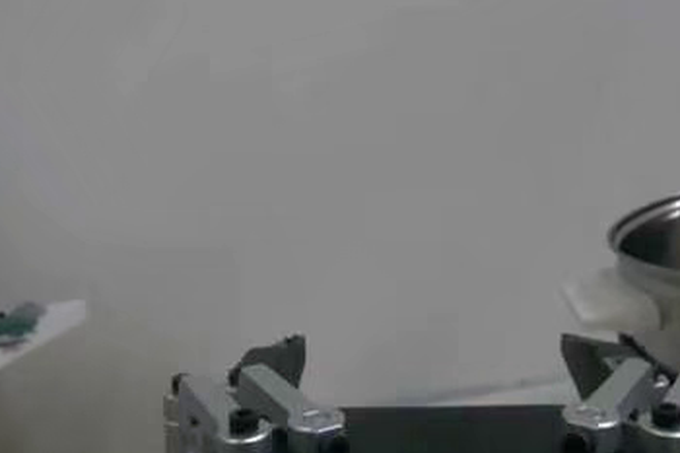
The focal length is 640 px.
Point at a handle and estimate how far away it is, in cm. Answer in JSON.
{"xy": [611, 306], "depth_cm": 38.9}
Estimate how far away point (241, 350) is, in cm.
76.5
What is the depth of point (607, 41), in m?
0.67
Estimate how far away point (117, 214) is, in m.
0.74
